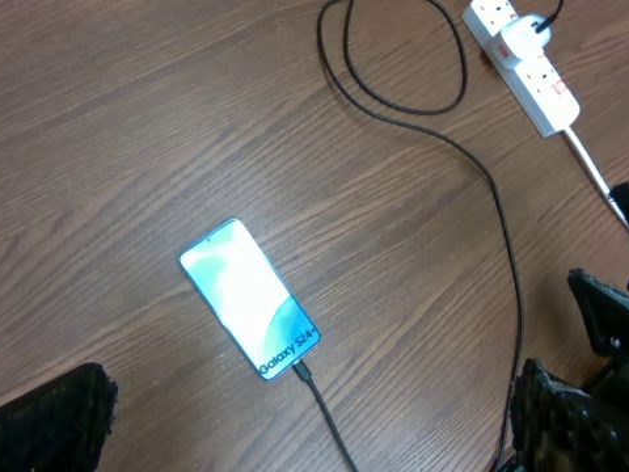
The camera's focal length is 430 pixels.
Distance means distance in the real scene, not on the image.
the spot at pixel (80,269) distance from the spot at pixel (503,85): 22 in.
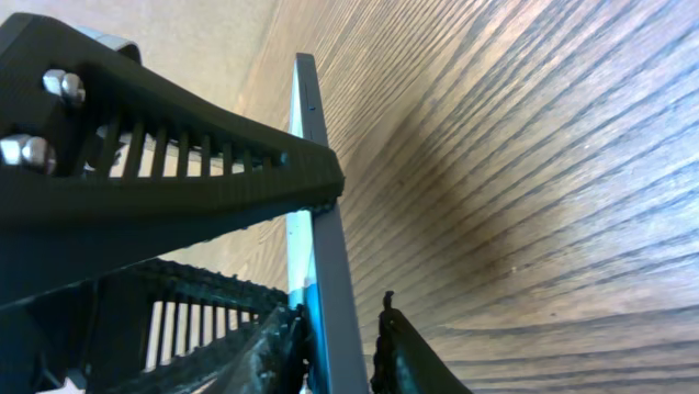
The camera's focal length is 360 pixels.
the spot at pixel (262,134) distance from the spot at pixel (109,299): 4 in.
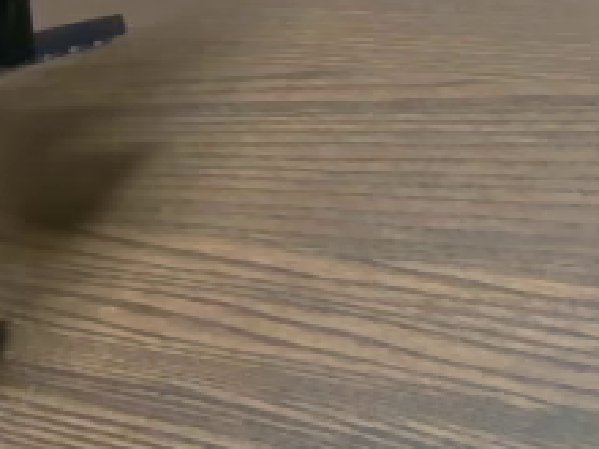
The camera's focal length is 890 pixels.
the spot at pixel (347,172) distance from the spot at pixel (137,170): 4 in.
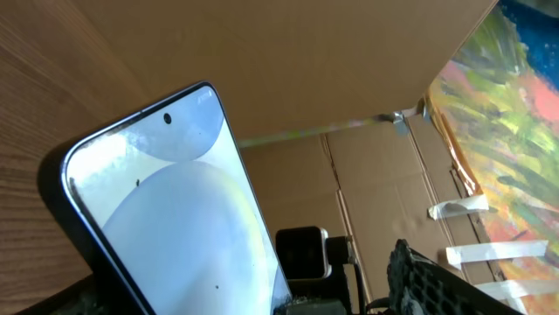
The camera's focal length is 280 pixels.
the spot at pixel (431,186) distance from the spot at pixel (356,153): 11 in.
